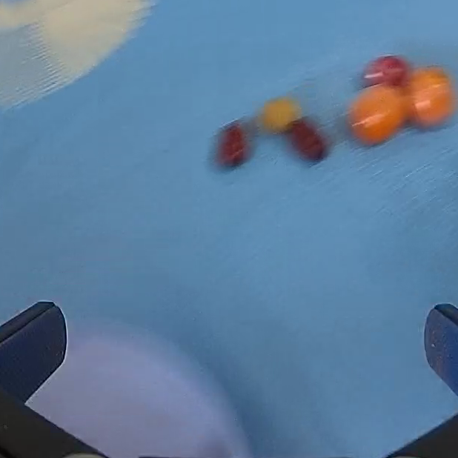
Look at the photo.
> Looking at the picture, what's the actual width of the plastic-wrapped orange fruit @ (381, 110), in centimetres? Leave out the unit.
4.5
